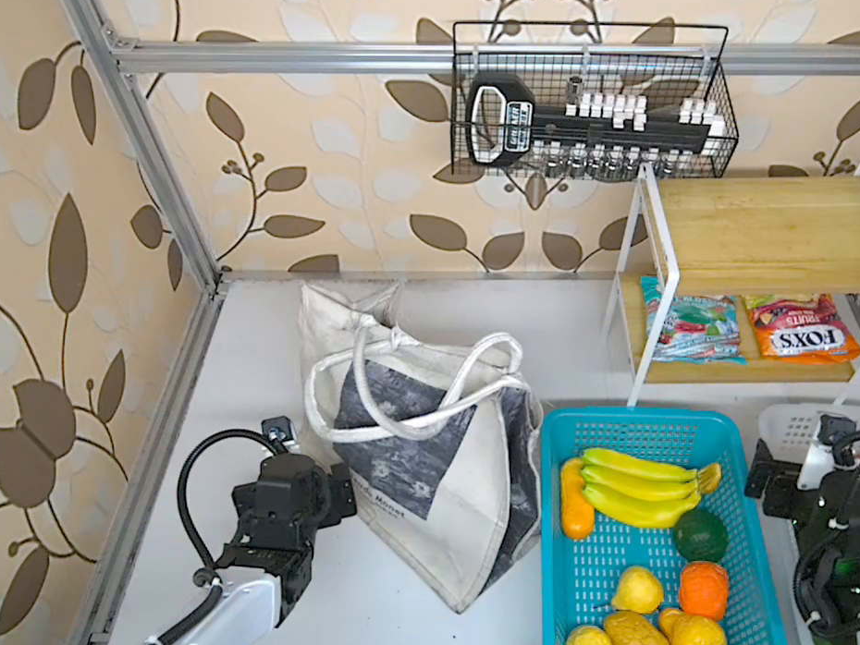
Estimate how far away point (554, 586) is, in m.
0.774
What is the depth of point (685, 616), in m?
0.812
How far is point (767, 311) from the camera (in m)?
0.933
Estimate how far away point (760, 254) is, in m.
0.796
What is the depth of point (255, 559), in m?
0.653
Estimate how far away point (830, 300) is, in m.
0.952
